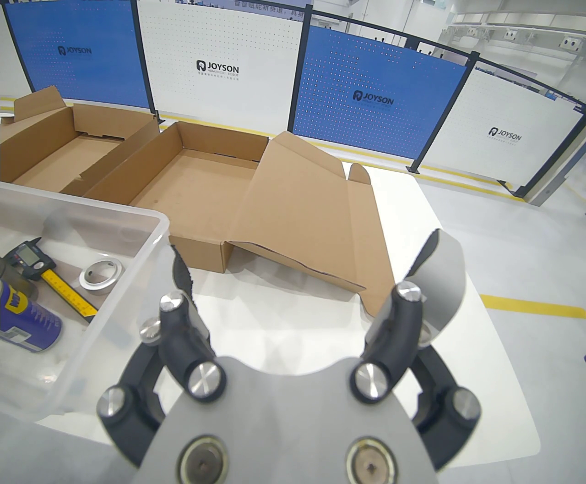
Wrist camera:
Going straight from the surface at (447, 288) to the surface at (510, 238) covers 2.51 m.
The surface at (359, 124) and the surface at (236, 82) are 1.31 m apart.
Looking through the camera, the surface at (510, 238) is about 1.80 m away.
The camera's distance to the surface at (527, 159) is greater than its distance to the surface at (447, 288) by 2.15 m.
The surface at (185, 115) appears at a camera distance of 2.36 m.
